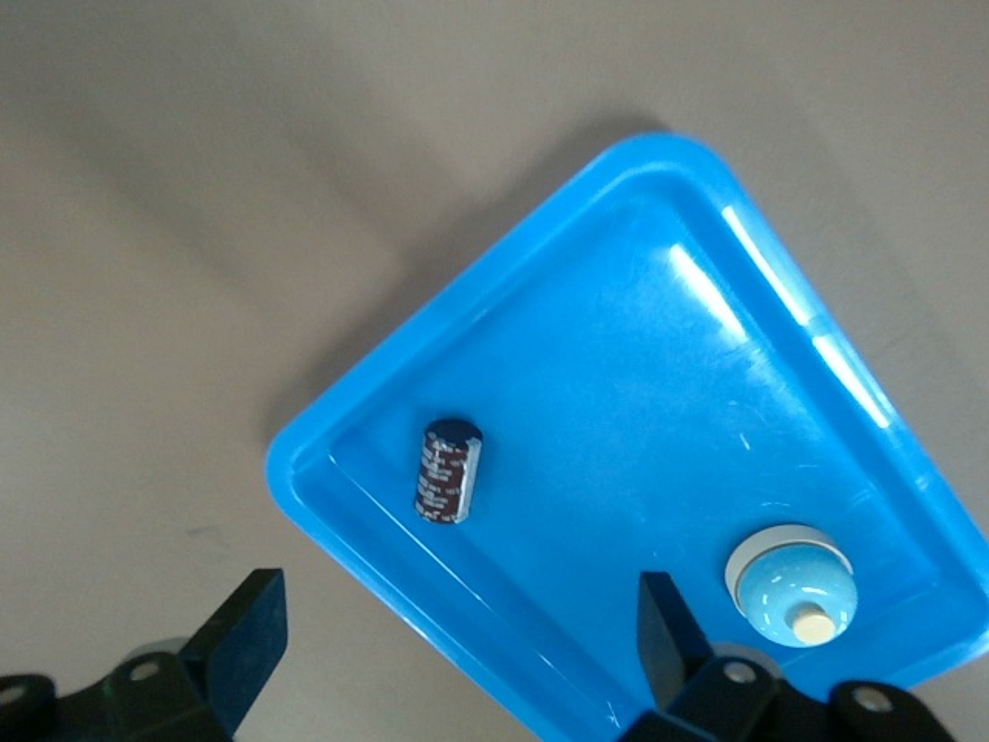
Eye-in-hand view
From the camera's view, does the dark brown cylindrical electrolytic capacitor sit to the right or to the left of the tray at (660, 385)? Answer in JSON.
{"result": "left"}

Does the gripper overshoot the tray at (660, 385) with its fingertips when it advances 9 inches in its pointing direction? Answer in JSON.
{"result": true}

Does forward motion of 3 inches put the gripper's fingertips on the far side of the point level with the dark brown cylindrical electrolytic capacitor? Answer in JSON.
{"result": false}

